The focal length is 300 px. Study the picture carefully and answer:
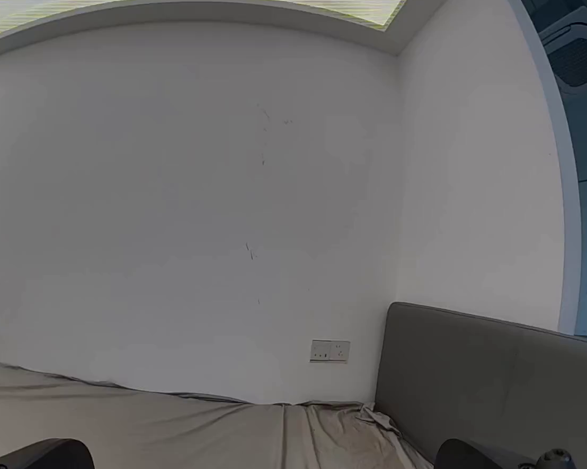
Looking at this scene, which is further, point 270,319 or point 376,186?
point 376,186

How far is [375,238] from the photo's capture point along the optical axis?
1.348 m

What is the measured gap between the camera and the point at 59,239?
1080 mm

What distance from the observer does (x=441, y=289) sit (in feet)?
3.434

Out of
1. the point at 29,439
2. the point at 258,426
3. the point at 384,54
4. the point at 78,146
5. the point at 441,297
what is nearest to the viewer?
the point at 29,439

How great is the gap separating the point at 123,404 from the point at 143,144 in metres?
1.103

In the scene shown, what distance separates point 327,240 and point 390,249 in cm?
30.7

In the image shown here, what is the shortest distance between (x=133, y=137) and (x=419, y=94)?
4.396ft

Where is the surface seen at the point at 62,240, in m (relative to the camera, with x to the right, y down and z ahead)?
(-1.012, -0.028, 1.084)

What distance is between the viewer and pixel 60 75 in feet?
3.851

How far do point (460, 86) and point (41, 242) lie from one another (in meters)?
1.900

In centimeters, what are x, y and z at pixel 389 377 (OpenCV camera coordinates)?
(42.7, 59.0, 114.8)

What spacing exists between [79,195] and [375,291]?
1.405 metres

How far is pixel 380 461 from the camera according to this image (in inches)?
29.41

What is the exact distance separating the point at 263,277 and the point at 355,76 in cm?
111.9

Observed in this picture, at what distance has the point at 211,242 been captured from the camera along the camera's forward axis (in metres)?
1.210

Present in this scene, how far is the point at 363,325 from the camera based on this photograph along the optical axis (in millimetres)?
1290

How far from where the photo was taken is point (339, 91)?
1.412 m

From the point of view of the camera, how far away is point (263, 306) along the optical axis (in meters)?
1.217

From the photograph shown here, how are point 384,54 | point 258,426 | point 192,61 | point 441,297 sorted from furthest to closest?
1. point 384,54
2. point 192,61
3. point 441,297
4. point 258,426

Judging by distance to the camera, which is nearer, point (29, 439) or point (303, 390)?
point (29, 439)

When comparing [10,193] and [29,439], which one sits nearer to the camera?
[29,439]

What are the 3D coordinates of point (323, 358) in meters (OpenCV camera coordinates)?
(0.139, 0.537, 1.239)
